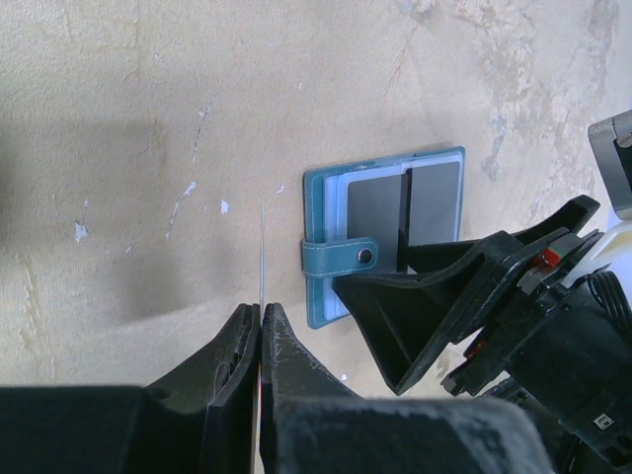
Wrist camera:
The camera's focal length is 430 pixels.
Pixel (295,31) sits 23 centimetres from the camera.
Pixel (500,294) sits 19 centimetres from the camera.
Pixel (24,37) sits 15 centimetres from the camera.
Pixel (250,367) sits 9 centimetres from the camera.
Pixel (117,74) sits 17 centimetres from the camera.
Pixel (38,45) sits 15 centimetres from the camera.
